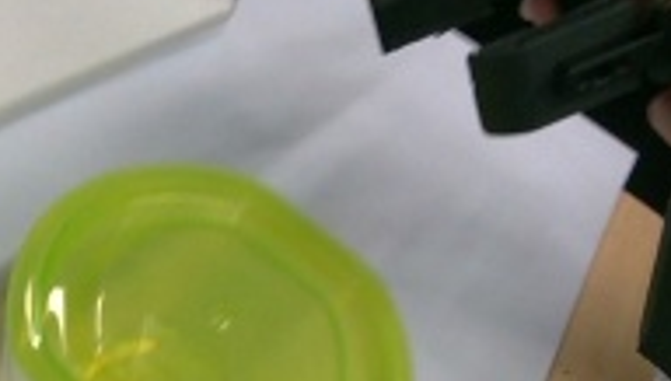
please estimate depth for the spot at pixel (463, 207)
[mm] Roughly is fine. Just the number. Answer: 394
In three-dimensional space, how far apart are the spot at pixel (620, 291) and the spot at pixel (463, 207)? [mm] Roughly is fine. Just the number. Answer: 111
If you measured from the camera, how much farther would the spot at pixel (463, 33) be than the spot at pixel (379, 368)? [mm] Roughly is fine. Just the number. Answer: 422
